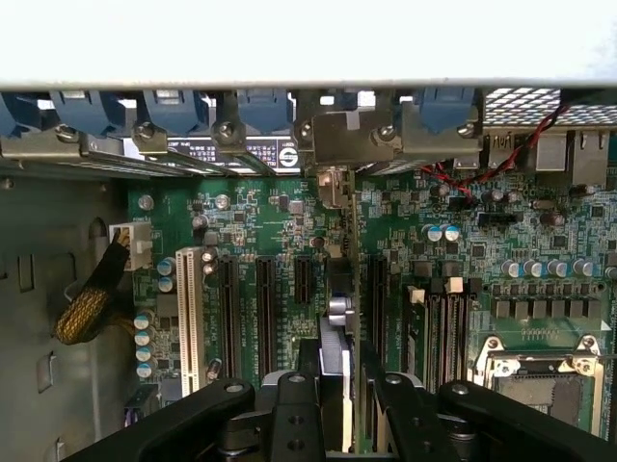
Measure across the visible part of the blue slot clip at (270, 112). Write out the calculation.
True size ≈ 1.2 cm
Opposite edges: (239, 112), (292, 112)
Size in the image = 292 − 239 = 53 px
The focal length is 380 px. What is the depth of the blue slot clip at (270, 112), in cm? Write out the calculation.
Depth = focal length × true size ÷ size in the image = 380 × 1.2 ÷ 53 = 8.6 cm
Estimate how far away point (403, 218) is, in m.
0.21
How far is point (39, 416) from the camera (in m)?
0.15
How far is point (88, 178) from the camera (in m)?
0.18
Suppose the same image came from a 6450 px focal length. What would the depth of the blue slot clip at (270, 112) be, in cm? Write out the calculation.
Depth = focal length × true size ÷ size in the image = 6450 × 1.2 ÷ 53 = 146.0 cm
